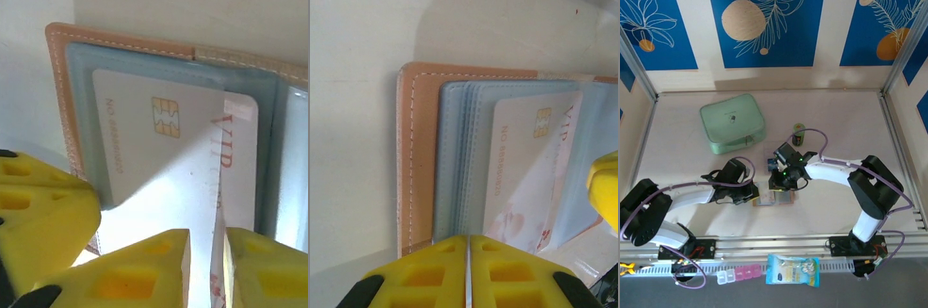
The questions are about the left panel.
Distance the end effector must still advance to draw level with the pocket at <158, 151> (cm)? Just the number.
2.6
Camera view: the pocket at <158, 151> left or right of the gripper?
left
